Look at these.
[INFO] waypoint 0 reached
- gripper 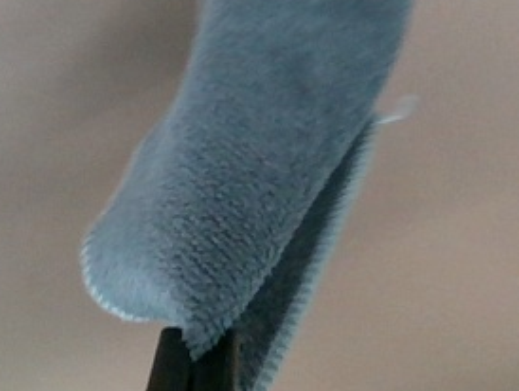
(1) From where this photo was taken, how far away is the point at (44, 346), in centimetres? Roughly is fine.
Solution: 57
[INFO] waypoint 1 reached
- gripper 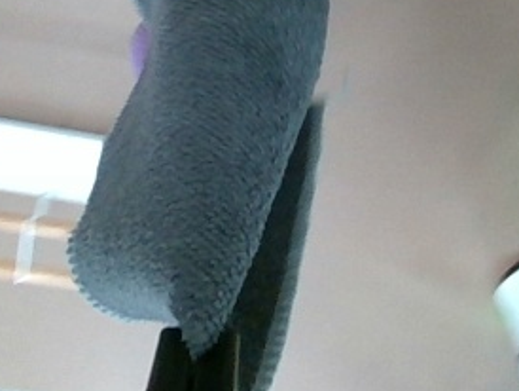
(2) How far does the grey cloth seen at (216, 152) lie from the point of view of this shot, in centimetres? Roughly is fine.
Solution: 16
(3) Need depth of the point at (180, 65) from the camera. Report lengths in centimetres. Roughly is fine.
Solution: 16
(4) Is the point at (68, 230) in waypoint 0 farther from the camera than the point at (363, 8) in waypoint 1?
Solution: No
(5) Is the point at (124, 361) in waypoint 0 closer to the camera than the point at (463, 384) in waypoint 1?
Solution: Yes
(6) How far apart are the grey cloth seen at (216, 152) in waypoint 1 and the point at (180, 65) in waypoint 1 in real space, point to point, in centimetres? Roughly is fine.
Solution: 2
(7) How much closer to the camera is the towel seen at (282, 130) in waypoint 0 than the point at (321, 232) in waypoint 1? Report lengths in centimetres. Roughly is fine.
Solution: 69
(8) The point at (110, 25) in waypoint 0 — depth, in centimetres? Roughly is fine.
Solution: 41
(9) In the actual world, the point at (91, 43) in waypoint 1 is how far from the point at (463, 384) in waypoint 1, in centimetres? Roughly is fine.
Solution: 83
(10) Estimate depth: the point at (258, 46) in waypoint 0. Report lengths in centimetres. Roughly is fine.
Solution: 17
